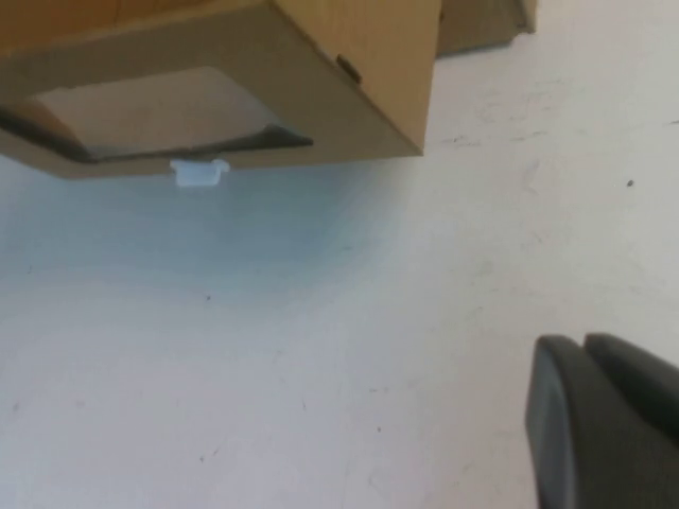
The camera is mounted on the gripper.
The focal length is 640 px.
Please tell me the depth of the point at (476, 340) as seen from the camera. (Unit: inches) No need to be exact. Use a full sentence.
The point at (476, 340) appears at a camera distance of 15 inches.
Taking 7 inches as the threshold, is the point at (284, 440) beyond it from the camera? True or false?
true
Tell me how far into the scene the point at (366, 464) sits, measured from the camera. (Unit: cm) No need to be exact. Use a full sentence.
The estimated depth of the point at (366, 464) from the camera is 36 centimetres.
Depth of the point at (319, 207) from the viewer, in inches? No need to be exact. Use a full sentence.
Measured from the camera, the point at (319, 207) is 19 inches away.
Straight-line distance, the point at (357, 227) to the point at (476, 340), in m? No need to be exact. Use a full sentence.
The direct distance between the point at (357, 227) and the point at (476, 340) works out to 0.13 metres.
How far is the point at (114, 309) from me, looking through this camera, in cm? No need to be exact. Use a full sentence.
In this image, the depth of the point at (114, 309) is roughly 54 centimetres.
